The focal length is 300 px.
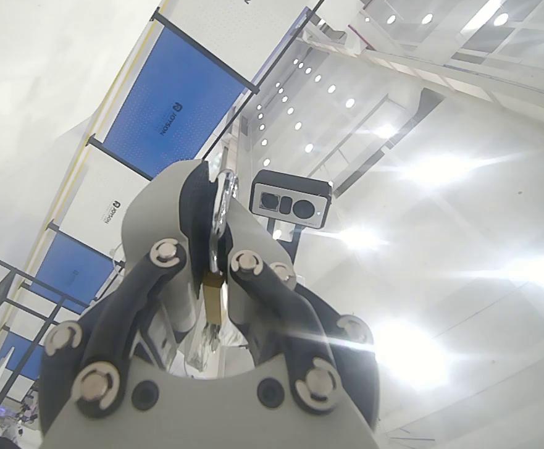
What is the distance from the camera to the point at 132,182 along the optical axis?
3471mm

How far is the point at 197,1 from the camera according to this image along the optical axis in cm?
228.4

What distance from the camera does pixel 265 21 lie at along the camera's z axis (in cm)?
242.2

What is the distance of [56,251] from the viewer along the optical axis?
4.060m

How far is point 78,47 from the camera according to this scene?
0.244 metres

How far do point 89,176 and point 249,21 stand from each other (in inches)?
104.51

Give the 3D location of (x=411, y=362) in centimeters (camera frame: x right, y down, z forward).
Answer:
(286.3, 285.3, 683.4)

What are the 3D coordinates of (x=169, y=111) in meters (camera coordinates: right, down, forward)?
(-1.067, -1.189, 2.895)

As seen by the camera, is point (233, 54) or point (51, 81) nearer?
point (51, 81)

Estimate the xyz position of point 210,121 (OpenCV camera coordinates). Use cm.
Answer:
(-64.3, -108.5, 299.7)

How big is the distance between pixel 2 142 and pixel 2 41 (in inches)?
5.03

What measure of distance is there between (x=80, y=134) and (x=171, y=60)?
52.25 inches

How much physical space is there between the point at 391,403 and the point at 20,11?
26.603 ft

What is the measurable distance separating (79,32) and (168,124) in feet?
9.991

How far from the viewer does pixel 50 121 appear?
1.005ft

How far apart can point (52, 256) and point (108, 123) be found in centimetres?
255.3

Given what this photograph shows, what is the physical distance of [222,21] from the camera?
2.396 metres

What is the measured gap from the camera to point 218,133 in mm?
3079

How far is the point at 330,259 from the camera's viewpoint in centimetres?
643.1
